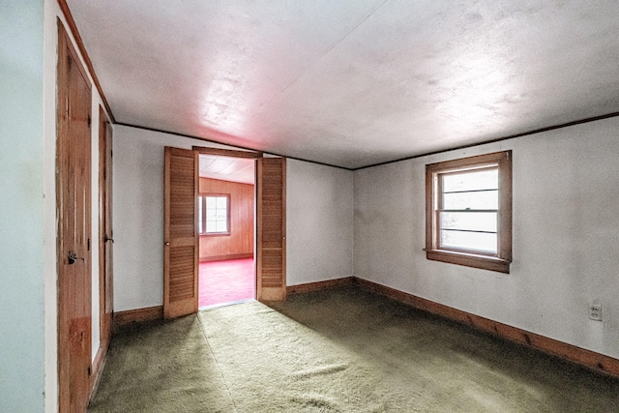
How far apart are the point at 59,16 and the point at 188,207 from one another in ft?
8.07

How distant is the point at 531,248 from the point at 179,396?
3.33 meters

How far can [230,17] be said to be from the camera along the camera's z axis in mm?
1346

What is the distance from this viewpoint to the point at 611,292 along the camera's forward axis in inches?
90.3

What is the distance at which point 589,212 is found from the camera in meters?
2.40

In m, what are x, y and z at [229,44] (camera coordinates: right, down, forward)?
(-0.44, -0.89, 1.56)

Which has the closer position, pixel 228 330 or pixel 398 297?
pixel 228 330

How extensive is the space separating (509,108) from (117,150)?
157 inches

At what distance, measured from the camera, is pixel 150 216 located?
3.49 meters

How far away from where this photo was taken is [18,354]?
3.50 feet

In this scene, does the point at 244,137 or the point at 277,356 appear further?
the point at 244,137

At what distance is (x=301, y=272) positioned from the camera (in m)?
4.56

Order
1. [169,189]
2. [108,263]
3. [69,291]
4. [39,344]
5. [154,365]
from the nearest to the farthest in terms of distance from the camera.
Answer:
1. [39,344]
2. [69,291]
3. [154,365]
4. [108,263]
5. [169,189]

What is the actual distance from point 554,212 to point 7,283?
12.3 ft

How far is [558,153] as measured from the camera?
2.59m

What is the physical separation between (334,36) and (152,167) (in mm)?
2954

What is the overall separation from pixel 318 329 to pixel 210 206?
17.5 feet

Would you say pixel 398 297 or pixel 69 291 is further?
pixel 398 297

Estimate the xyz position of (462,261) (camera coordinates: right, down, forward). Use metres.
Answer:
(1.80, 0.65, 3.32)

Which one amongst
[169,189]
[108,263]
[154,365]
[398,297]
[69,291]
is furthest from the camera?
[398,297]

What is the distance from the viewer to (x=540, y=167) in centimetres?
270

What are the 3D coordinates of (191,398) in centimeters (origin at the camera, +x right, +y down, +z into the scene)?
(-83, 137, 200)

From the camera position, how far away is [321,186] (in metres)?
4.77
